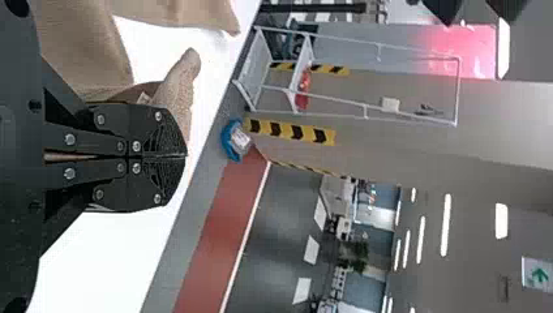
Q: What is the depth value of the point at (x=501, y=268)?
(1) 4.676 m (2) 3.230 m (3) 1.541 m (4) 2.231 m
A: (2)
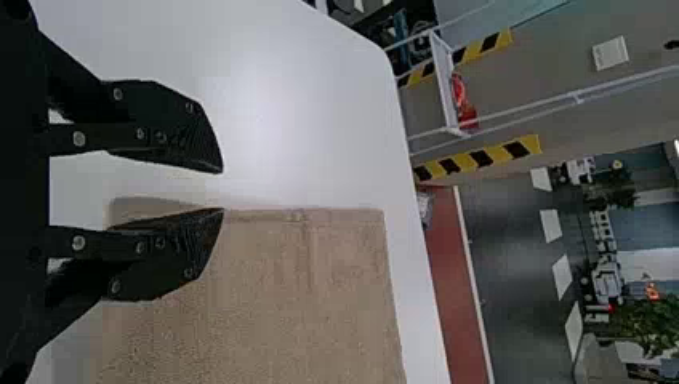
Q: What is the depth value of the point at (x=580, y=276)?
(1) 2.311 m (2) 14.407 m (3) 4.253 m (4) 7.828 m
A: (4)
